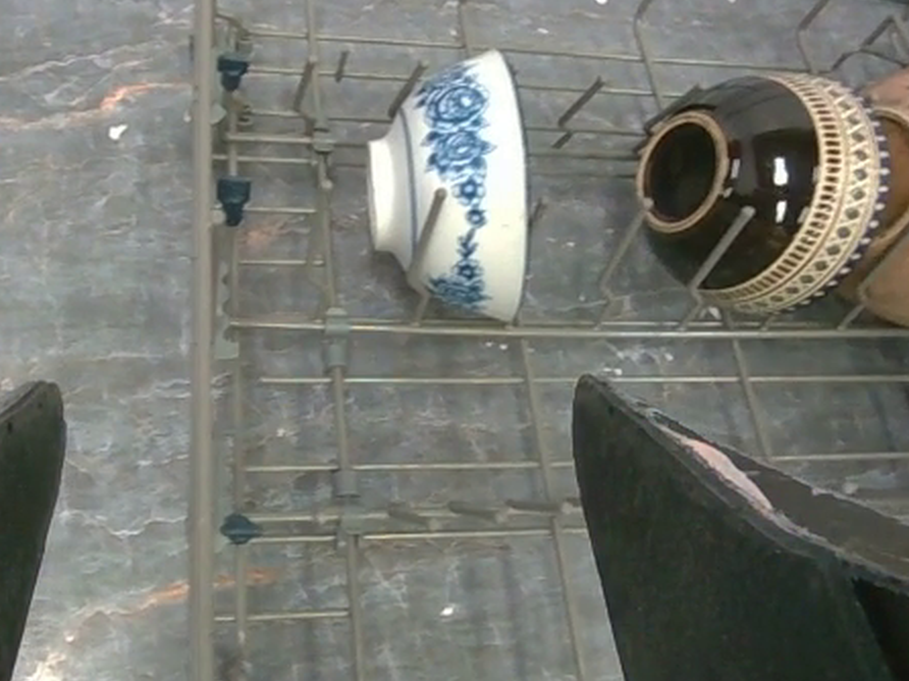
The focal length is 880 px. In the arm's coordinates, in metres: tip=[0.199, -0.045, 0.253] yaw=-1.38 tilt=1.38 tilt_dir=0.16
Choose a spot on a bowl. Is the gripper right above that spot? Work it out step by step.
Bowl: at (453, 147)
Going straight down, the gripper lands at: (223, 618)
Gap right in the picture: about 0.073 m
Gap up in the picture: about 0.158 m
Picture right, in the arm's axes = (cos(yaw), sin(yaw)) = (cos(-1.38), sin(-1.38)) = (0.190, -0.982)
Picture up, in the arm's axes = (-sin(yaw), cos(yaw)) = (0.982, 0.190)
Move = gap right * picture right + gap up * picture up = 0.073 * (0.190, -0.982) + 0.158 * (0.982, 0.190) = (0.169, -0.042) m
New position = tip + move = (0.199, -0.045) + (0.169, -0.042) = (0.368, -0.087) m
Distance to move = sqrt(0.169^2 + (-0.042)^2) = 0.174 m
Lined up (within 0.02 m)? 0.174 >= 0.02, so no
